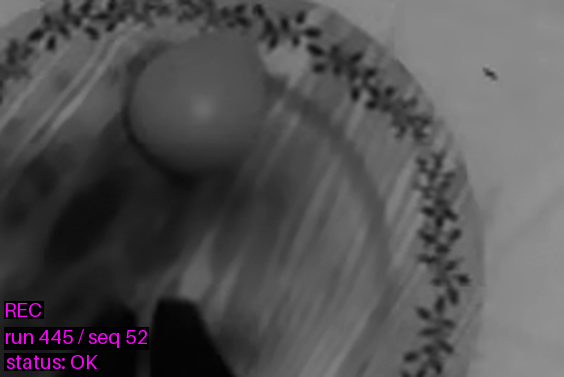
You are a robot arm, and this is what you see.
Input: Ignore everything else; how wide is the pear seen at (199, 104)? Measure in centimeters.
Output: roughly 7.0 cm
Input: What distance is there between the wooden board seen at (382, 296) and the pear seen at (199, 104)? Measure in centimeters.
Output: roughly 13.6 cm
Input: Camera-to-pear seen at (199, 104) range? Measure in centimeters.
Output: roughly 38.3 cm
